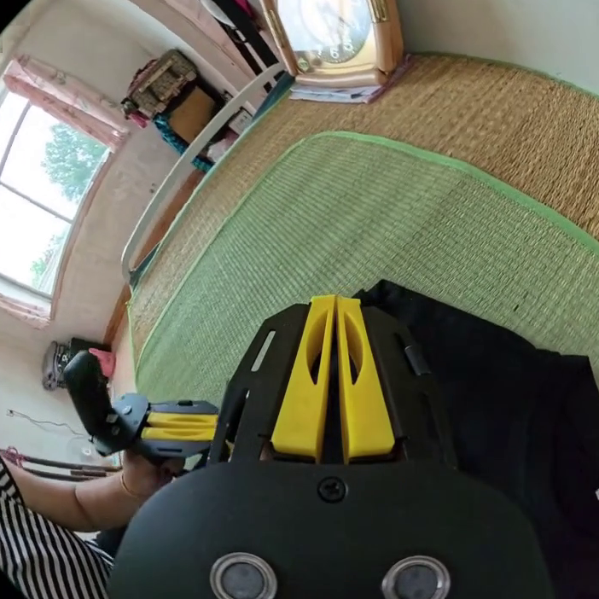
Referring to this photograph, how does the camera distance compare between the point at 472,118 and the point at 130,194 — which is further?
the point at 130,194

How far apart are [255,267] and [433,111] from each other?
0.336 meters

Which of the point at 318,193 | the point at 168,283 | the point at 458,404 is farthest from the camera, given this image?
the point at 168,283

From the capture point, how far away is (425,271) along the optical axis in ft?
0.630

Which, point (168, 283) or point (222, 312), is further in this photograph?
point (168, 283)

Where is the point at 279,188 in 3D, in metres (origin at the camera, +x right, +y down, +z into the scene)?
(-0.037, -0.183, 0.372)

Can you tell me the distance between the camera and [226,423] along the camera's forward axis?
0.066m

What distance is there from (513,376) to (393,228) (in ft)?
0.570

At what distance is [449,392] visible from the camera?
0.490ft

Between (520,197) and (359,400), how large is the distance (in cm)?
23.6

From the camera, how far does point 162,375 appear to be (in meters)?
0.428

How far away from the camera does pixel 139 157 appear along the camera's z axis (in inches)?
74.34

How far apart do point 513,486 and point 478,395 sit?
82 millimetres

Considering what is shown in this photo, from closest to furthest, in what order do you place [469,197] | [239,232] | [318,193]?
[469,197] < [318,193] < [239,232]

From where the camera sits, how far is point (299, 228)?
12.25 inches

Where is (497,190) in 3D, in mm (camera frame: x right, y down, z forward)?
(184, -107, 163)

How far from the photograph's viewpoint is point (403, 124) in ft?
0.845

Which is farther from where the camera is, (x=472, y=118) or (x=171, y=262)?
(x=171, y=262)

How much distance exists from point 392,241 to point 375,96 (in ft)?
0.996

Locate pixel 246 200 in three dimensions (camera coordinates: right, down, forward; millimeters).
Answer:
(-104, -186, 427)

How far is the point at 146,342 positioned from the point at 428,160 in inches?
25.69

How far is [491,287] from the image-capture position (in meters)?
0.151

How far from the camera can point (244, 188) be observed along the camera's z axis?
1.480ft
